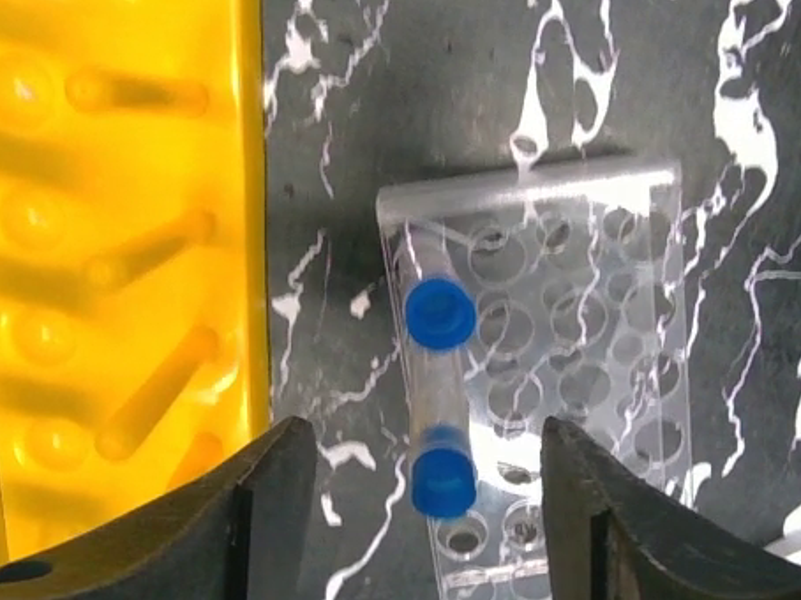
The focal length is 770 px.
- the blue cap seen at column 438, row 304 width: 1.3 centimetres
